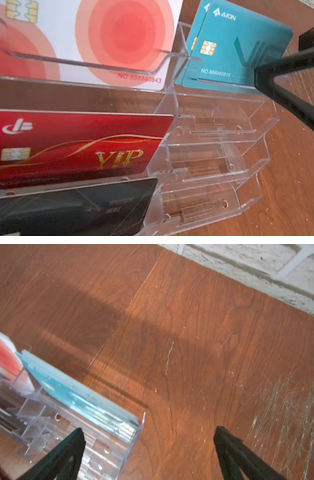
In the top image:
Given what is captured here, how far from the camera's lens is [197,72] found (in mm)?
203

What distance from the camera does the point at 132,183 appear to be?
0.179 m

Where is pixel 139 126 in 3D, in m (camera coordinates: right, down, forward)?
(-0.008, 0.005, 0.176)

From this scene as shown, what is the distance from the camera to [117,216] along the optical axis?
18.8cm

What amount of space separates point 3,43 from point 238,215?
21.4 centimetres

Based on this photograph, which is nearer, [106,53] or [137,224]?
[106,53]

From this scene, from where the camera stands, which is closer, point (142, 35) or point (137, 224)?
point (142, 35)

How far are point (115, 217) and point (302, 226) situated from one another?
221mm

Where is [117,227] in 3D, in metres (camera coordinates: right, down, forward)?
(-0.023, 0.065, 0.195)

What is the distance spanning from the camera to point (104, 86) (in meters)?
0.175

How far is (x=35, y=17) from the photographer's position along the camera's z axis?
151 mm

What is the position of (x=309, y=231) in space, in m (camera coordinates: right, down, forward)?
(0.170, 0.119, 0.301)

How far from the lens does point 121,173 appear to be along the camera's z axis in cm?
20.2

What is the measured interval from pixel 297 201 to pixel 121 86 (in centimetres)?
24.6

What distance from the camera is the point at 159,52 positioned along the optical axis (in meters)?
0.183

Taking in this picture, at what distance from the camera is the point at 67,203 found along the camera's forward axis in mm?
164

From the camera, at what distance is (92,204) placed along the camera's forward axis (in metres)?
0.173

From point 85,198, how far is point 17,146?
3.9cm

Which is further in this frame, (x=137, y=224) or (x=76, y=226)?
(x=137, y=224)

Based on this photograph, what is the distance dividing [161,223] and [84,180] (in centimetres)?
6.7

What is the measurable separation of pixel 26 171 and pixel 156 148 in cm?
7.0
